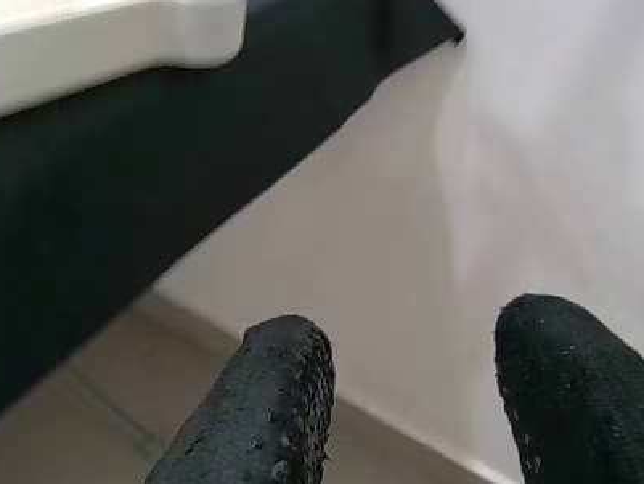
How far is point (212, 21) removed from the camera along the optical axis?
303 millimetres

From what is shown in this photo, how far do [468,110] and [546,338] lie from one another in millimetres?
524

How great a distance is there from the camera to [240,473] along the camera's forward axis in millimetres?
61

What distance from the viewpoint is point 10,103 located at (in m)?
0.247

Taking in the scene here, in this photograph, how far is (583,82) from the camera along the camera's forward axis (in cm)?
51.2

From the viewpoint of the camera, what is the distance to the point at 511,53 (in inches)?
20.90

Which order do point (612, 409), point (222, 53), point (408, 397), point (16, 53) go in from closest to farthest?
point (612, 409) < point (16, 53) < point (222, 53) < point (408, 397)

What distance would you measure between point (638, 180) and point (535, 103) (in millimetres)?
106

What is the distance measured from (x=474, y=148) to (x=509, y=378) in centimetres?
52.6

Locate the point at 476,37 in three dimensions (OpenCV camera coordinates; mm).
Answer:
(126, -166, 540)

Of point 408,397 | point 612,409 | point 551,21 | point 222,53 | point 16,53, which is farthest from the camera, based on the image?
point 408,397

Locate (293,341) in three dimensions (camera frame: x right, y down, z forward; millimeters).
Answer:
(-4, 13, 84)

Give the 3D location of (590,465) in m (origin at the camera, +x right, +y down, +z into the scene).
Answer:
(0.028, 0.023, 0.066)

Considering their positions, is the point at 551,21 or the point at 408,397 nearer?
the point at 551,21

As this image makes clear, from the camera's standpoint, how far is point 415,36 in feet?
1.707

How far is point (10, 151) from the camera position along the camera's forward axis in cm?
25.4

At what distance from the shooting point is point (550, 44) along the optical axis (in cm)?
51.0

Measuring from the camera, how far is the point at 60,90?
26.2cm

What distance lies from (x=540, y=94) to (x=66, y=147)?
0.392 metres

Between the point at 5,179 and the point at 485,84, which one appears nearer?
the point at 5,179

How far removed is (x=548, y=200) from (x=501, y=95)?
0.338ft

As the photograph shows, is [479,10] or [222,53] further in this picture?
[479,10]
